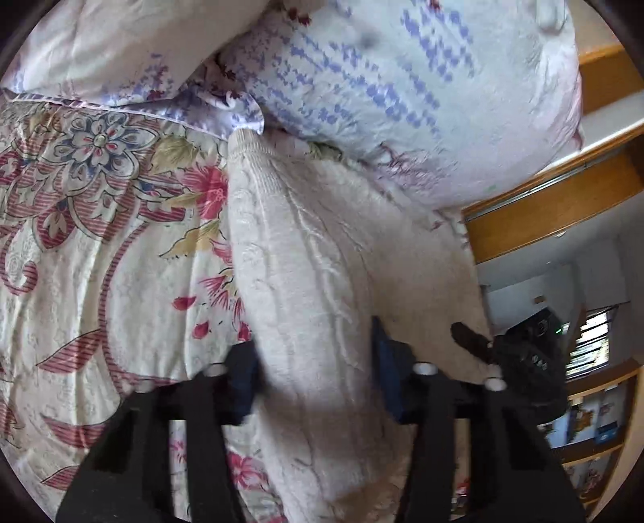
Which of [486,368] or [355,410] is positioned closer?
[355,410]

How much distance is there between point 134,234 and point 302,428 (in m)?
0.111

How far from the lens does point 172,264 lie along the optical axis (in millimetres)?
102

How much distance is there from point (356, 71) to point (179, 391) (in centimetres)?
20.6

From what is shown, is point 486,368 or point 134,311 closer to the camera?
point 134,311

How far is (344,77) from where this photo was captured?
0.140m

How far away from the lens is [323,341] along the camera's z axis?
9.1 cm

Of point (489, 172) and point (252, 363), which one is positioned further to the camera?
point (489, 172)

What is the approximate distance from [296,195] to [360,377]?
0.093 metres

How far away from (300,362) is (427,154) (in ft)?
0.721

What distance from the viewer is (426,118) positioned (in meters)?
0.167

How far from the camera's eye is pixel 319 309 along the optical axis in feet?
0.313

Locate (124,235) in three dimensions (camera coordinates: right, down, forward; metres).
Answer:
(-0.091, -0.012, 0.087)

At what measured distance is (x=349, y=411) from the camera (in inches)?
3.30

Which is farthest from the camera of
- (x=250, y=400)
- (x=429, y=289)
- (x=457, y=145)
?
(x=429, y=289)

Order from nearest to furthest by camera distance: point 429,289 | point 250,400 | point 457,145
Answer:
point 250,400
point 457,145
point 429,289

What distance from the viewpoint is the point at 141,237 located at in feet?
0.307

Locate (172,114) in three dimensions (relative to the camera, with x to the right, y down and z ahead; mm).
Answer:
(-95, -94, 116)

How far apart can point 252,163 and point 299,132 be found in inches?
3.16

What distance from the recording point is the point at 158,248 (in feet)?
0.324

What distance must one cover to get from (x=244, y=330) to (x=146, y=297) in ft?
0.167

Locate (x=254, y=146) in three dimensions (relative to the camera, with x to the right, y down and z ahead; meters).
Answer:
(-0.041, -0.071, 0.136)

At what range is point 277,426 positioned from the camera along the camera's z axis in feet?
0.260
